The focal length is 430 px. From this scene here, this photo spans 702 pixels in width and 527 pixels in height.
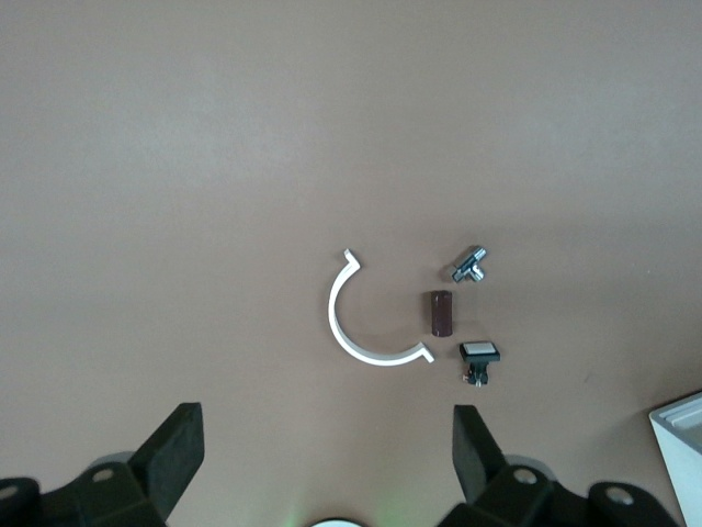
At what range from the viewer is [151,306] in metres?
0.612

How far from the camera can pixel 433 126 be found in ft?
1.843

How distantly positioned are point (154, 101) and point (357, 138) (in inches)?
10.63

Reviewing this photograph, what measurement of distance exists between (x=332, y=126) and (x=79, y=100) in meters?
0.333

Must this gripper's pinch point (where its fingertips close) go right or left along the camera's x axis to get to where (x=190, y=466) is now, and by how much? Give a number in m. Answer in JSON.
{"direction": "left", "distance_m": 0.044}

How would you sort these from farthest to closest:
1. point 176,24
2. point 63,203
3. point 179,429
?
point 63,203, point 176,24, point 179,429

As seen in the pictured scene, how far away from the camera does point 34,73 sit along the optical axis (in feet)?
1.786

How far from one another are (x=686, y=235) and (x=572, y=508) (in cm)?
65.6

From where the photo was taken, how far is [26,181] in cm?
57.3

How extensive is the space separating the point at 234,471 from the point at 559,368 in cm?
52.9

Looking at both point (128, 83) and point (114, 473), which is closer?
point (114, 473)

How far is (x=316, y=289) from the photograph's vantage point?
60.8 centimetres

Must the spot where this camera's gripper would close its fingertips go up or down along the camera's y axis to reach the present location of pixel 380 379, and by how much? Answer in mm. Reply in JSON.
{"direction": "down", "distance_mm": 104}

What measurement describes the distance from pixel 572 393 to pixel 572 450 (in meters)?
0.099

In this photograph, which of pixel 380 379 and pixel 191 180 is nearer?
pixel 191 180

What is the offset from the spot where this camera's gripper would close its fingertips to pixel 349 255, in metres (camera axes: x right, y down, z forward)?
(0.003, -0.080, 0.417)

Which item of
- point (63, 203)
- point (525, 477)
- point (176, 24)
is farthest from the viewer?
point (63, 203)

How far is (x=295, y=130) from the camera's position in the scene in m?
0.561

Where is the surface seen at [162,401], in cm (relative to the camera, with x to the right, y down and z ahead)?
(-29.1, 20.2, 64.2)

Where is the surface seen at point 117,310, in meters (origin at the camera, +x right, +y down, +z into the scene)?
(-0.343, 0.061, 0.612)

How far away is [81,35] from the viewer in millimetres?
536

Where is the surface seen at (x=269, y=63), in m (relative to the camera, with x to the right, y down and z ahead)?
(-0.110, -0.264, 0.544)

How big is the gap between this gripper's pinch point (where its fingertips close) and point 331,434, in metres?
0.530

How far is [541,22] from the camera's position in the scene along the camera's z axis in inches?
21.10

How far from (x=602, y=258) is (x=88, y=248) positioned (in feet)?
2.388

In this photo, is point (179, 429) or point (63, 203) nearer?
point (179, 429)

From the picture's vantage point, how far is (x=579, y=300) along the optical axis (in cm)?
61.4
